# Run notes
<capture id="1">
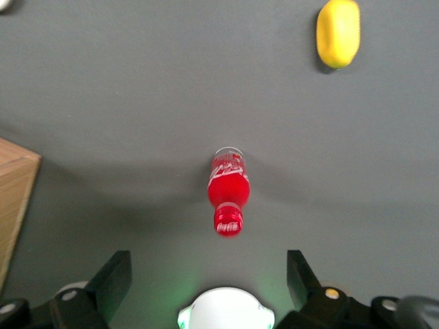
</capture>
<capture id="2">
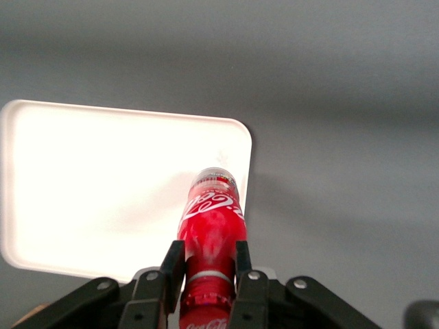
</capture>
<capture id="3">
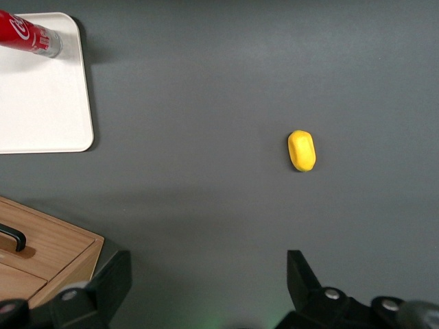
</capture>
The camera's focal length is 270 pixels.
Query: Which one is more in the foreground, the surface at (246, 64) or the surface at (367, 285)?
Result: surface at (246, 64)
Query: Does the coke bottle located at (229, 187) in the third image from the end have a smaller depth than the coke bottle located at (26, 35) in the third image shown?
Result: Yep.
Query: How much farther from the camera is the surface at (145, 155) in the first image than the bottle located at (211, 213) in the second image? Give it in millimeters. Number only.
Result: 245
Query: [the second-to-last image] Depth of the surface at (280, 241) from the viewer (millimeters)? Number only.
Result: 397
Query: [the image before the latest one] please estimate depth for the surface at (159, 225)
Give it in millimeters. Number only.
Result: 405
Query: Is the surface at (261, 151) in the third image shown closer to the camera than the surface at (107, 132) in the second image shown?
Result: Nope.
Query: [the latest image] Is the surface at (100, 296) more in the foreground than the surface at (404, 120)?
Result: Yep.
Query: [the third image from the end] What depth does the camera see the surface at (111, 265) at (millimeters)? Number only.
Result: 121
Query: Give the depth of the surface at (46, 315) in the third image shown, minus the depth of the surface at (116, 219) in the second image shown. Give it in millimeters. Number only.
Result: -315
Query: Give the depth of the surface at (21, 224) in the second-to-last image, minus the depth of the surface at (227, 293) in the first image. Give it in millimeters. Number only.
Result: -65
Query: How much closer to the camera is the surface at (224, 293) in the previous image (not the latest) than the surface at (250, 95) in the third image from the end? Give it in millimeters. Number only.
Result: 263
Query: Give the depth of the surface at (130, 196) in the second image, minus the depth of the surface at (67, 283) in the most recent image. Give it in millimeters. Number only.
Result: -74
